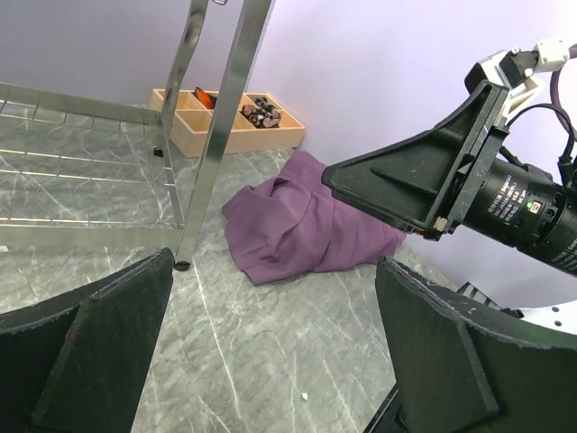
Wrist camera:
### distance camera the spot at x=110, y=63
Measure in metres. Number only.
0.659

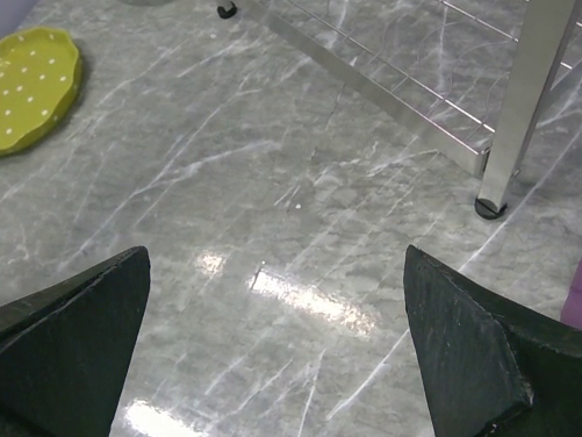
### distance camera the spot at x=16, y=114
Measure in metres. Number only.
0.548

